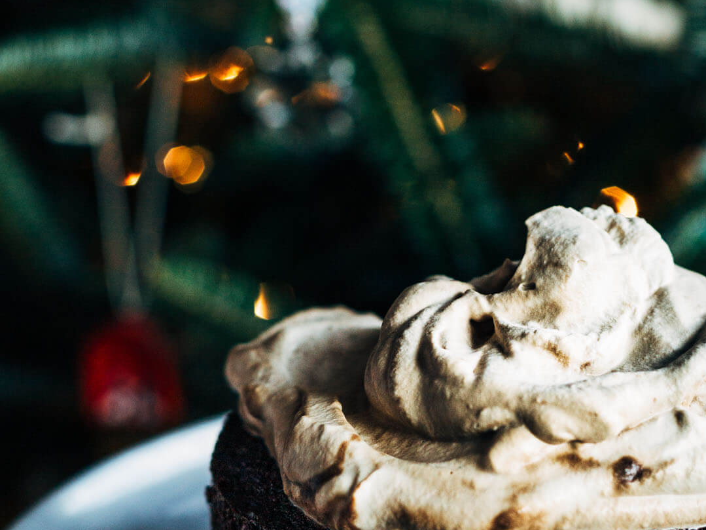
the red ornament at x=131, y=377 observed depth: 56 centimetres.
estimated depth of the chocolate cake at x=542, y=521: 37 centimetres.
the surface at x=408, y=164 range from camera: 49 centimetres.
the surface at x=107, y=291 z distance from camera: 60 centimetres.
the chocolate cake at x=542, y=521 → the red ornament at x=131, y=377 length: 24 centimetres.
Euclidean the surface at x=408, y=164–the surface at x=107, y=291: 16 centimetres.
